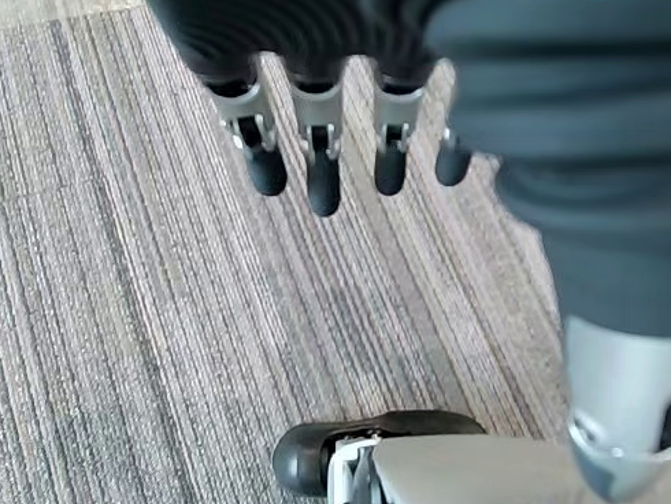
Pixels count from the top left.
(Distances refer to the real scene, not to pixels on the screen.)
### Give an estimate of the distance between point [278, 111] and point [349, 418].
34.1 cm

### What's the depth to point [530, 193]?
6.0 cm

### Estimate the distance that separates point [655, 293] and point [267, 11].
7.6 cm

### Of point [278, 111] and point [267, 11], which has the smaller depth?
Point [267, 11]

